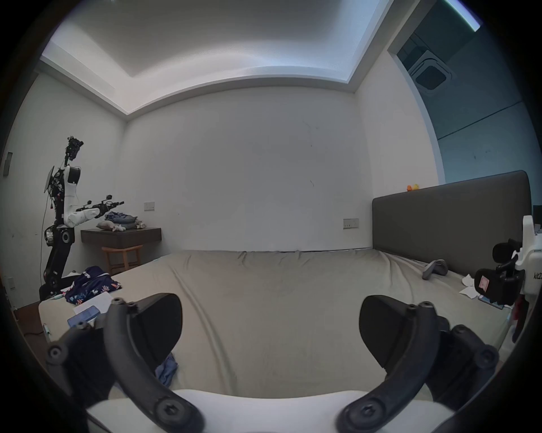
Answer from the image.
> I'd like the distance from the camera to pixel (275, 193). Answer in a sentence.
Along the camera's viewing axis, pixel (275, 193) is 1.47 m out.
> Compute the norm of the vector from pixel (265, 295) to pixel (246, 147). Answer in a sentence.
The straight-line distance between pixel (265, 295) and pixel (246, 147) is 1.33 m.
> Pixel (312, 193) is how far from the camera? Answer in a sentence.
The depth of pixel (312, 193) is 1.46 m.
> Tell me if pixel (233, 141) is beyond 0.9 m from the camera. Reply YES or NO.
YES.
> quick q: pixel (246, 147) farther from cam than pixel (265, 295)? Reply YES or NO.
YES.
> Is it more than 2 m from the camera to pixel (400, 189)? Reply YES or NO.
NO.
